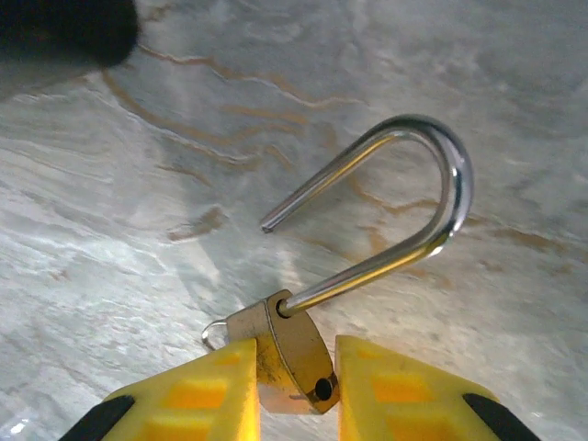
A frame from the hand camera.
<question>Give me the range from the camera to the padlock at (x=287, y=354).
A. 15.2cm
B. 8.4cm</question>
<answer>B</answer>
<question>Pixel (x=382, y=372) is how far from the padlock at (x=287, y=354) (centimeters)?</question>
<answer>2.3cm</answer>
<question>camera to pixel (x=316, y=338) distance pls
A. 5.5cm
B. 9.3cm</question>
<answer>B</answer>
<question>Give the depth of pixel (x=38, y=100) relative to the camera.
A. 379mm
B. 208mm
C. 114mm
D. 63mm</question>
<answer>C</answer>
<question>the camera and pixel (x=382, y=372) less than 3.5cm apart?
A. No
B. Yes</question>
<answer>A</answer>
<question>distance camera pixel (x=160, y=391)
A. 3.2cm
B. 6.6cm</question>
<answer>B</answer>
